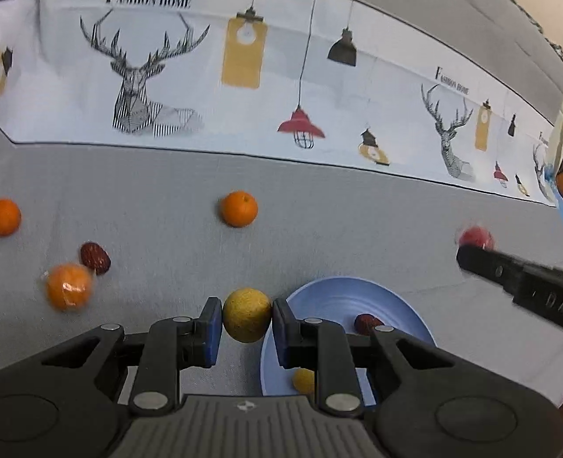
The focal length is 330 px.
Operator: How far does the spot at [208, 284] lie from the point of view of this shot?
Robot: around 296 millimeters
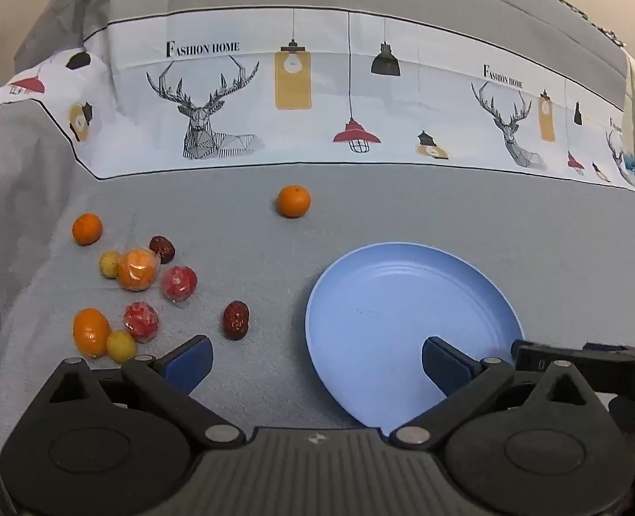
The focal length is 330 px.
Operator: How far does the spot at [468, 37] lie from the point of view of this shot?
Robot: around 505 millimeters
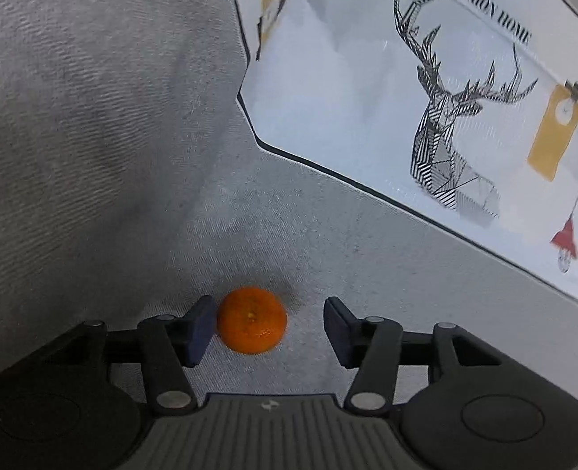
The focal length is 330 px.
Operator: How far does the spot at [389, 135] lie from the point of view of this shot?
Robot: around 280 millimeters
